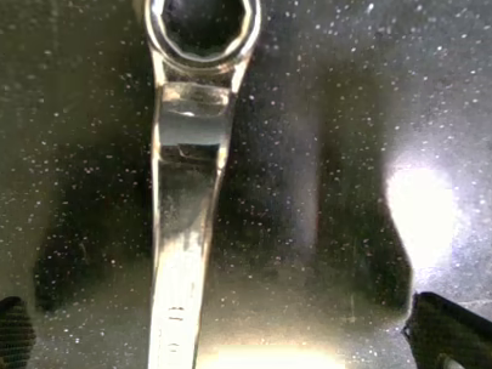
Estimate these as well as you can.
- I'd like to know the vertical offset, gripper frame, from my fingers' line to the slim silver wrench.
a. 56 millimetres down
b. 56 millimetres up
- b
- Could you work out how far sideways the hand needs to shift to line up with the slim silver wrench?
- 3 millimetres to the left
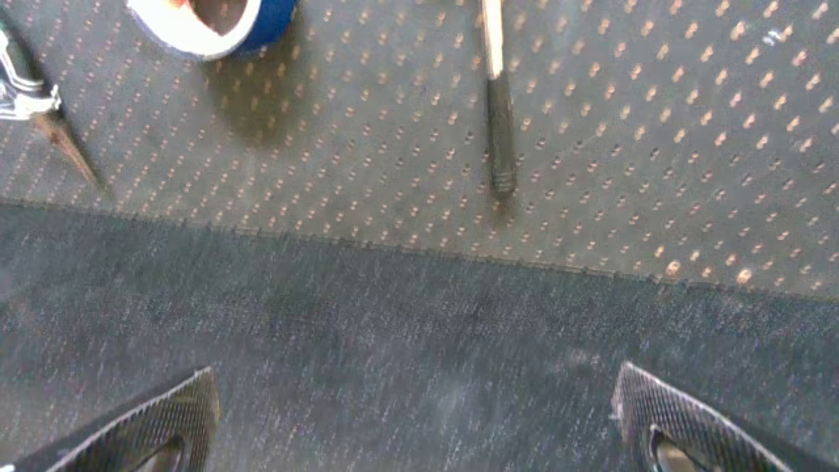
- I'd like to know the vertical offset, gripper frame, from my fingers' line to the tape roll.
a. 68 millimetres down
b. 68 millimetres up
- b
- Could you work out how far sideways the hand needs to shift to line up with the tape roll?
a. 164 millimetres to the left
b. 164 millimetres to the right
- a
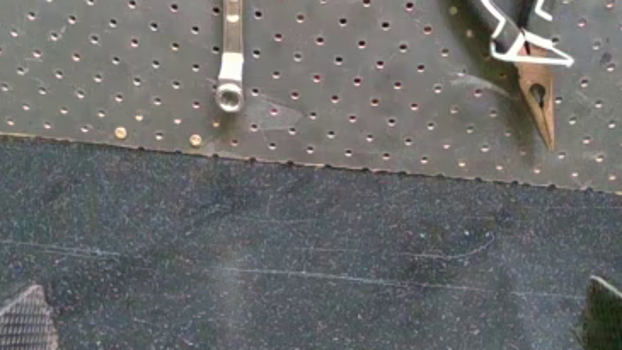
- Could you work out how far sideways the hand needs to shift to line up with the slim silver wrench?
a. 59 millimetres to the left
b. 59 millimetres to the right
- a
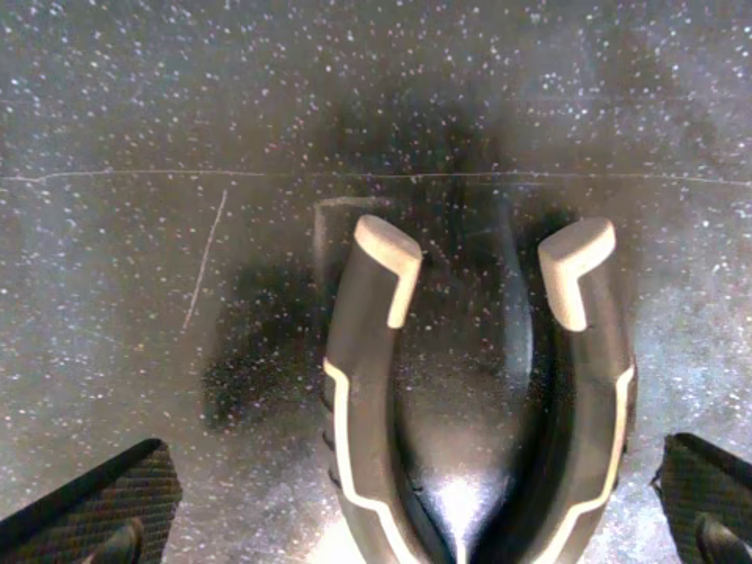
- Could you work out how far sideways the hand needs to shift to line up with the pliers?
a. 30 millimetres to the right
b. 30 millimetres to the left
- a
